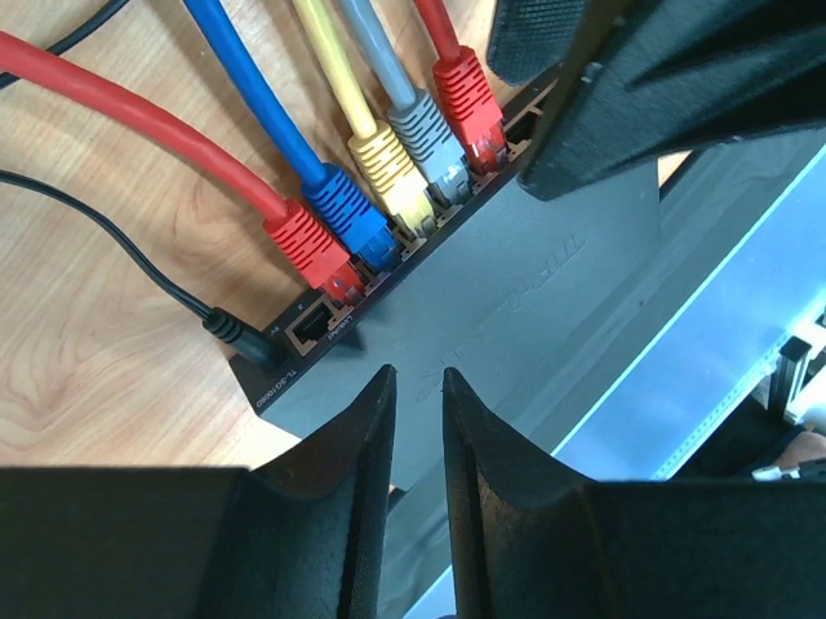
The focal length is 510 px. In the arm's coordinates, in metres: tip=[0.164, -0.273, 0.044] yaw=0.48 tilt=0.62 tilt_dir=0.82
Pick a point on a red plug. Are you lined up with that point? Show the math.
Red plug: pixel (305, 241)
Spot straight below the gripper: (390, 352)
Gap right in the picture ≈ -0.020 m
Gap up in the picture ≈ 0.043 m
Picture right, in the arm's axes = (cos(yaw), sin(yaw)) = (cos(0.48), sin(0.48)) = (0.887, 0.462)
Picture up, in the arm's axes = (-sin(yaw), cos(yaw)) = (-0.462, 0.887)
Move = gap right · picture right + gap up · picture up = -0.020 · (0.887, 0.462) + 0.043 · (-0.462, 0.887) = (-0.038, 0.029) m
New position = tip + move = (0.164, -0.273) + (-0.038, 0.029) = (0.126, -0.244) m
Length of the move = √((-0.038)² + 0.029²) = 0.048 m
Lined up (within 0.02 m)? 0.048 ≥ 0.02, so no
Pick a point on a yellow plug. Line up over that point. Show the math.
Yellow plug: pixel (396, 181)
Spot straight below the gripper: (390, 352)
Gap right in the picture ≈ 0.007 m
Gap up in the picture ≈ 0.053 m
Picture right, in the arm's axes = (cos(yaw), sin(yaw)) = (cos(0.48), sin(0.48)) = (0.887, 0.462)
Picture up, in the arm's axes = (-sin(yaw), cos(yaw)) = (-0.462, 0.887)
Move = gap right · picture right + gap up · picture up = 0.007 · (0.887, 0.462) + 0.053 · (-0.462, 0.887) = (-0.018, 0.050) m
New position = tip + move = (0.164, -0.273) + (-0.018, 0.050) = (0.146, -0.223) m
Length of the move = √((-0.018)² + 0.050²) = 0.053 m
Already lined up (within 0.02 m)? 0.053 ≥ 0.02, so no
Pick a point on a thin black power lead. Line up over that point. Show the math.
Thin black power lead: pixel (227, 328)
Spot straight below the gripper: (390, 352)
Gap right in the picture ≈ -0.044 m
Gap up in the picture ≈ 0.026 m
Picture right, in the arm's axes = (cos(yaw), sin(yaw)) = (cos(0.48), sin(0.48)) = (0.887, 0.462)
Picture up, in the arm's axes = (-sin(yaw), cos(yaw)) = (-0.462, 0.887)
Move = gap right · picture right + gap up · picture up = -0.044 · (0.887, 0.462) + 0.026 · (-0.462, 0.887) = (-0.051, 0.003) m
New position = tip + move = (0.164, -0.273) + (-0.051, 0.003) = (0.113, -0.270) m
Length of the move = √((-0.051)² + 0.003²) = 0.051 m
Already lined up (within 0.02 m)? 0.051 ≥ 0.02, so no
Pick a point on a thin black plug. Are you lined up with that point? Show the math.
Thin black plug: pixel (262, 351)
Spot straight below the gripper: (390, 352)
Gap right in the picture ≈ -0.037 m
Gap up in the picture ≈ 0.015 m
Picture right, in the arm's axes = (cos(yaw), sin(yaw)) = (cos(0.48), sin(0.48)) = (0.887, 0.462)
Picture up, in the arm's axes = (-sin(yaw), cos(yaw)) = (-0.462, 0.887)
Move = gap right · picture right + gap up · picture up = -0.037 · (0.887, 0.462) + 0.015 · (-0.462, 0.887) = (-0.040, -0.004) m
New position = tip + move = (0.164, -0.273) + (-0.040, -0.004) = (0.124, -0.277) m
Length of the move = √((-0.040)² + (-0.004)²) = 0.040 m
Lined up (within 0.02 m)? 0.040 ≥ 0.02, so no
